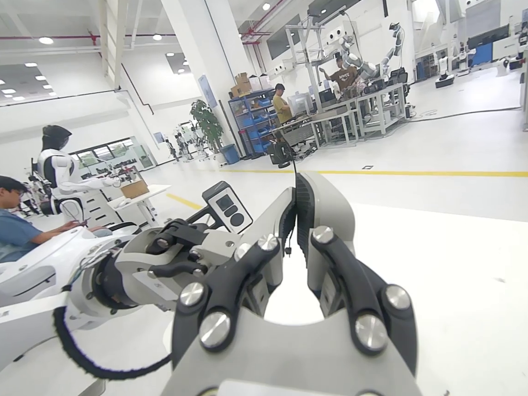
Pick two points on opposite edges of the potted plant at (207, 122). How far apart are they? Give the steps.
True span: about 131.9 cm
Opposite edges: (195, 101), (221, 146)
Span in pixels = sqrt((221 - 195)^2 + (146 - 101)^2) = 52 px
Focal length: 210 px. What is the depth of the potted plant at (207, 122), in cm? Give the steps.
Distance from the camera = focal length * true span / span in pixels = 210 * 131.9 / 52 = 532.7 cm
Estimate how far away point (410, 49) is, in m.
5.474
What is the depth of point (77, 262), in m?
0.190
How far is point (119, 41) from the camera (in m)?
5.440
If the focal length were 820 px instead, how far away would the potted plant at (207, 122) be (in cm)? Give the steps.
Distance from the camera = focal length * true span / span in pixels = 820 * 131.9 / 52 = 2080.0 cm
